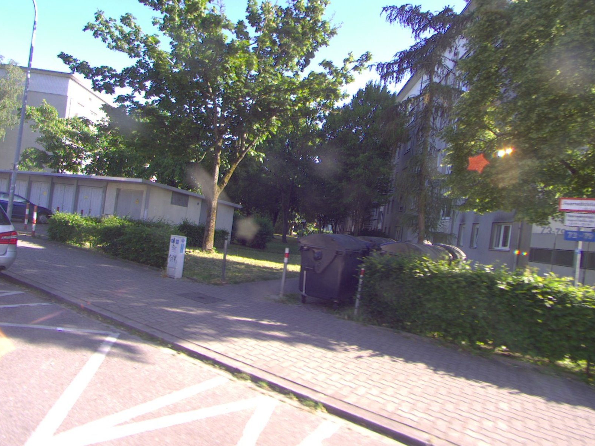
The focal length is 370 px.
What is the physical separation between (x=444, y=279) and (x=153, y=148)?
10.6m

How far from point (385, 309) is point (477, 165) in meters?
6.16

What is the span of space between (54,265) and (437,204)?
14.1m

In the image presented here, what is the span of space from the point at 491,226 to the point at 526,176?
1241 centimetres

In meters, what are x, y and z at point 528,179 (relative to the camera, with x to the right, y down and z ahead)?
(4.60, -0.83, 7.45)

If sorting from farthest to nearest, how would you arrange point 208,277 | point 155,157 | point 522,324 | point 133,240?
point 155,157 > point 133,240 > point 208,277 > point 522,324

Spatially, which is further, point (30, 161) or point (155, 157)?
point (30, 161)

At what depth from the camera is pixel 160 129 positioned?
48.4ft

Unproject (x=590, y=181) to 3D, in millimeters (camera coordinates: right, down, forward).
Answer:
(6634, -909, 8490)

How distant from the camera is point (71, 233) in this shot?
11.5m

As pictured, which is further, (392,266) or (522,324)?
(392,266)

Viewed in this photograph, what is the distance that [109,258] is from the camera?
1013 centimetres

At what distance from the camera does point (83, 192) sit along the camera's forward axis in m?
20.1

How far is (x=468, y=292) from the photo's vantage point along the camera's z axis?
5.61 m

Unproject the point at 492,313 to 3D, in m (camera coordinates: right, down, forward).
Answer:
(2.84, 1.28, 5.39)

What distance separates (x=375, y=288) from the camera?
6379 millimetres

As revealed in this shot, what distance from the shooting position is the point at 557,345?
4.97m

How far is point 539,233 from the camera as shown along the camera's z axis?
14784 mm

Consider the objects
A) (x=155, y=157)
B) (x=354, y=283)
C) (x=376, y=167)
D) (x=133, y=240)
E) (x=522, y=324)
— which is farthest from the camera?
(x=376, y=167)

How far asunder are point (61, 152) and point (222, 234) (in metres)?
23.7

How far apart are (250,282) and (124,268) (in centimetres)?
310

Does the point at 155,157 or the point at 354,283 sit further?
the point at 155,157

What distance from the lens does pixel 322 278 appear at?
23.3ft
